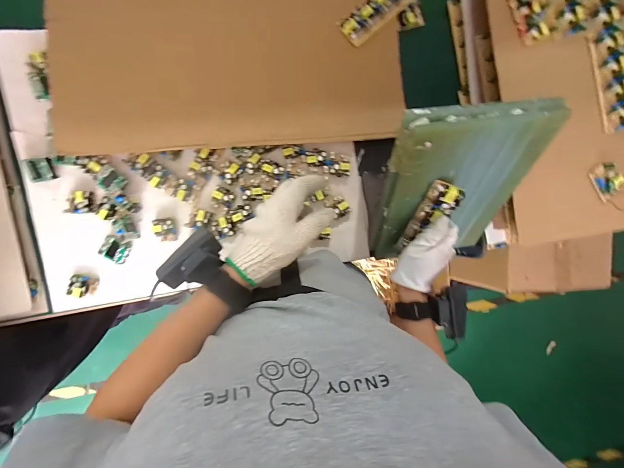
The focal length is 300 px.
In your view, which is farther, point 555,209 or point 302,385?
point 555,209

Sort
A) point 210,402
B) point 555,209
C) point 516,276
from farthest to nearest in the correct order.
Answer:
1. point 516,276
2. point 555,209
3. point 210,402

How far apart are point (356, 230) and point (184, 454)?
390 millimetres

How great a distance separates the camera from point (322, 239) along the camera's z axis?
50.1 cm

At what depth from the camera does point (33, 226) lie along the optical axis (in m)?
0.462

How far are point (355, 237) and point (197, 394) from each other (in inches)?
14.11

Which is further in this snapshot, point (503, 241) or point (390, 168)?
point (503, 241)

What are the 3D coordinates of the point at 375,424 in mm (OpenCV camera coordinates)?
(42, 125, 196)

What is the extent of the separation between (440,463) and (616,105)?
57.2 centimetres

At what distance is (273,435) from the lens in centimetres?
18.2

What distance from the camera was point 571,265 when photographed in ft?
2.713

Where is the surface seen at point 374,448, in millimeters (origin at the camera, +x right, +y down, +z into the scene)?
(39, 132, 184)

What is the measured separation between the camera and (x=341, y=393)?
0.211 meters

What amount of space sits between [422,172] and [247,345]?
10.46 inches

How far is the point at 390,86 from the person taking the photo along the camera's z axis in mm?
536

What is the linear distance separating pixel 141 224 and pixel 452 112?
465 mm

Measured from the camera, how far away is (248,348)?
239 mm

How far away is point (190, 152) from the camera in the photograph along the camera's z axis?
0.473 metres

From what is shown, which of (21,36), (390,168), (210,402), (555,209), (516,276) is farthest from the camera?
(516,276)

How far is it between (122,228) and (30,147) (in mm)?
184

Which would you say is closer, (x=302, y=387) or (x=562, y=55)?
(x=302, y=387)

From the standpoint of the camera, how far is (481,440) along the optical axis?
192mm

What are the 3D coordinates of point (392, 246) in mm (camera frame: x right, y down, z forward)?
(124, 19, 462)
